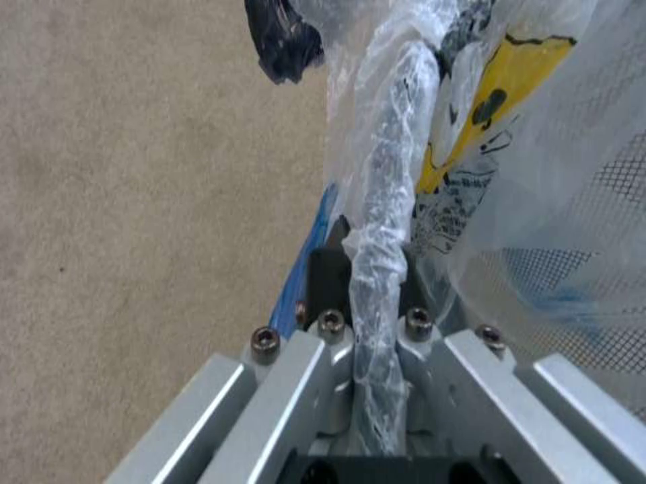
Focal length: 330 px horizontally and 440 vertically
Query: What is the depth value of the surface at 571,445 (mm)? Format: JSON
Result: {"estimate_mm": 61}
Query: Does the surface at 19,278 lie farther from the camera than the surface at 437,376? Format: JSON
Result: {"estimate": true}
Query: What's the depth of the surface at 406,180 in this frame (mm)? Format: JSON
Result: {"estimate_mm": 100}
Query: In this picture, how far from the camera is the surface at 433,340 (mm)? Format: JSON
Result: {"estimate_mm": 96}
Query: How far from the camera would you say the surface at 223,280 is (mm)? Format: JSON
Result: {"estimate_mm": 432}
